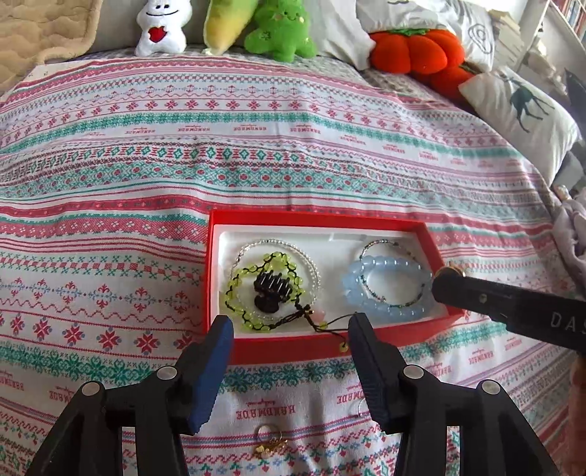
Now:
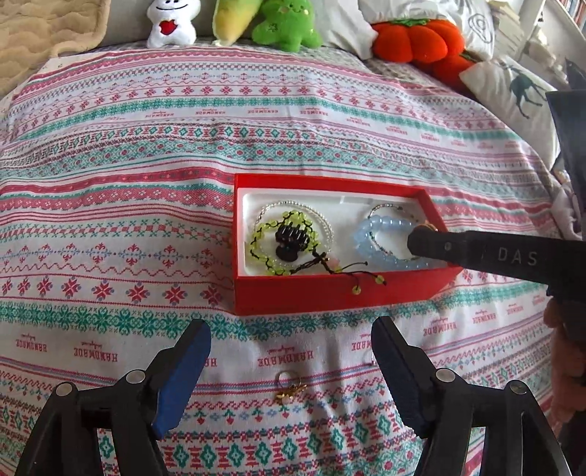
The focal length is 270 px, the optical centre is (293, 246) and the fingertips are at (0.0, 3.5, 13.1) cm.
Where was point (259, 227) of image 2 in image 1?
[236, 273]
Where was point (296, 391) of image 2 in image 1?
[276, 446]
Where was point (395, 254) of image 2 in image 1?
[389, 300]
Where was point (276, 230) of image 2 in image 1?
[255, 278]
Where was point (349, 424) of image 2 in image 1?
out of view
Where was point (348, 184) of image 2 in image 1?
[339, 219]
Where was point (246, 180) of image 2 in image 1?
[224, 215]
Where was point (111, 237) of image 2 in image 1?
[82, 274]
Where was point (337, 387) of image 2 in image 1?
[320, 441]
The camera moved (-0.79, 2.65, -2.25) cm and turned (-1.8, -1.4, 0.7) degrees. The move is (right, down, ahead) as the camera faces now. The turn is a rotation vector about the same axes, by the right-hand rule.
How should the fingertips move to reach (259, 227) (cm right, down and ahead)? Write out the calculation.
In image 1: (236, 273)
Lens distortion: small
Corrected for the turn = (236, 273) rotated by (1.8, 1.4, -0.7) degrees = (243, 265)
Disparity in y = 265 - 227 = 38 px
Pixels from centre = 265 - 246 = 19 px
Depth = (focal length · move down - pixels from centre · move ahead) / disparity = (270 · 2.65 - 19 · (-2.25)) / 38 = (715.5 - (-42.75)) / 38 = 758.25 / 38 = 20.0 cm
Right of the camera = (x - centre x) · depth / focal length = (259 - 293) · 20.0 / 270 = -2.5 cm
Down from the camera = (y - centre y) · depth / focal length = (227 - 246) · 20.0 / 270 = -1.4 cm
Offset = (right, down, depth) - fingertips = (-2.5, -1.4, 20.0) - (0.0, 3.5, 13.1) = (-2.5, -4.9, 6.9) cm
Between the fingers? no
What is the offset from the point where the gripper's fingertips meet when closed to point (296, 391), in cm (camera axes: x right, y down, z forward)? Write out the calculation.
In image 1: (276, 446)
Lens distortion: too large to triangulate
Depth by eye ≈ 17.1 cm
Right of the camera ≈ 0.2 cm
Down from the camera ≈ 10.3 cm
Offset = (right, down, depth) - fingertips = (0.2, 10.3, 17.1) - (0.0, 3.5, 13.1) = (0.2, 6.8, 4.0) cm
Between the fingers? no
